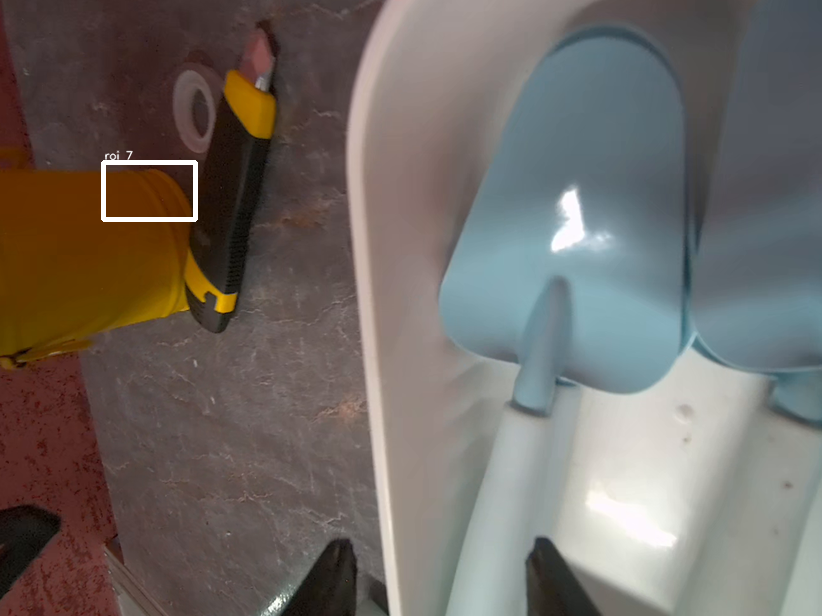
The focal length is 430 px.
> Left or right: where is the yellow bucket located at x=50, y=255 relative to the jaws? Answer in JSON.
{"estimate": "left"}
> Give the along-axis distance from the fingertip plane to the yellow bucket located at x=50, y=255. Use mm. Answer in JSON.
{"estimate_mm": 149}
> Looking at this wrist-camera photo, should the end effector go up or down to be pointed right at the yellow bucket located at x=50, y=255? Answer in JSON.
{"estimate": "up"}
